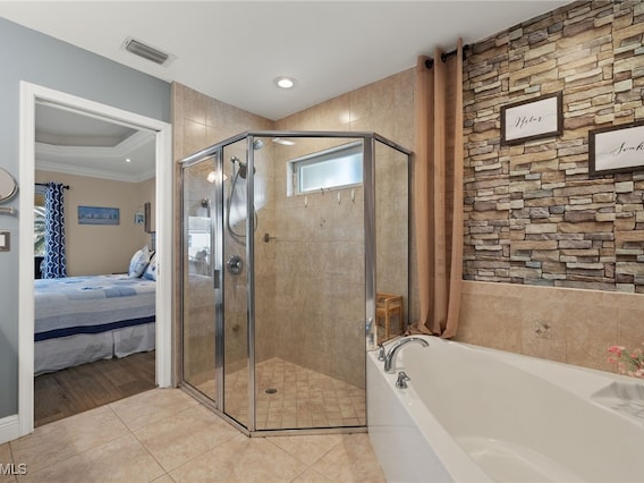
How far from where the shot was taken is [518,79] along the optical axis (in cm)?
193

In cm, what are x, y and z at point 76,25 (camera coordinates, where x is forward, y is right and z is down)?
(185, -144, -127)

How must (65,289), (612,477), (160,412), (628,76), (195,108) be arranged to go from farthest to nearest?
(65,289) > (195,108) > (160,412) > (628,76) > (612,477)

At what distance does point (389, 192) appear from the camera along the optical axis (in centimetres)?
230

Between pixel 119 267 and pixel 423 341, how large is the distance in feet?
18.1

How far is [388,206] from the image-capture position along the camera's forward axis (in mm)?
2300

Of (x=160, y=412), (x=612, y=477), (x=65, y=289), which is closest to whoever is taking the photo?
(x=612, y=477)

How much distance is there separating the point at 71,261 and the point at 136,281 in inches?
81.4

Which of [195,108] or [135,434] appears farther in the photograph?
[195,108]

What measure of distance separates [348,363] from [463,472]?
158 centimetres

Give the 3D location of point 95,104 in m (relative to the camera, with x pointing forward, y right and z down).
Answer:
(2.12, -1.52, -0.92)

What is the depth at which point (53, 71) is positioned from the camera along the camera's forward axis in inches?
77.0

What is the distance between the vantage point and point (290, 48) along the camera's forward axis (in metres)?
2.11

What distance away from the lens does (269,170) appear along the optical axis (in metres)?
2.44

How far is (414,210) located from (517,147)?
71 centimetres

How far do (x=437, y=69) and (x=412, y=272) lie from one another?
135 centimetres

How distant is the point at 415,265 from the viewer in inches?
91.3

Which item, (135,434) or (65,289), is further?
(65,289)

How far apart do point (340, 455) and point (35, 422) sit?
6.28 feet

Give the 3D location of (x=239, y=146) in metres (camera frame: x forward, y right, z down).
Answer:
(2.16, -0.56, -0.64)

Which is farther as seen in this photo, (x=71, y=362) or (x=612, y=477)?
(x=71, y=362)

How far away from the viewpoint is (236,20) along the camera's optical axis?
1850 millimetres

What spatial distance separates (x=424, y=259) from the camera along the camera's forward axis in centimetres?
212
